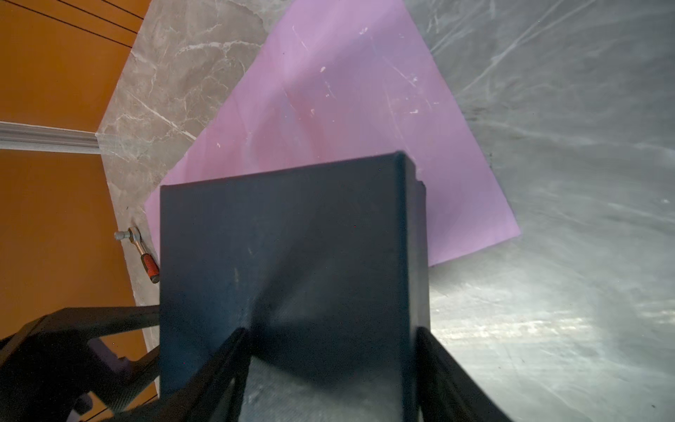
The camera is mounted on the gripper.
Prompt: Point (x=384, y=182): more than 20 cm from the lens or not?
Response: no

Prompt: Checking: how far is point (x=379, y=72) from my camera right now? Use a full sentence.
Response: Point (x=379, y=72) sits 20.2 cm from the camera.

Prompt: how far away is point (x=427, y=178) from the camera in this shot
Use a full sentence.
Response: The estimated depth of point (x=427, y=178) from the camera is 18.8 cm.

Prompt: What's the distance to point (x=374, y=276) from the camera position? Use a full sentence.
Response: The distance between the lens and point (x=374, y=276) is 7.1 cm.

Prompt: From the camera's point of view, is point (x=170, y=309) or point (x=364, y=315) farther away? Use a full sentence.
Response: As for point (x=364, y=315) and point (x=170, y=309), the farther away is point (x=170, y=309).

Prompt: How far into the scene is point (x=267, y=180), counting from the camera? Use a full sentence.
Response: Looking through the camera, point (x=267, y=180) is about 9.3 cm away.

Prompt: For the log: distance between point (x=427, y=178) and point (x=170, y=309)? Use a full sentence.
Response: The actual distance between point (x=427, y=178) and point (x=170, y=309) is close to 18.7 cm.

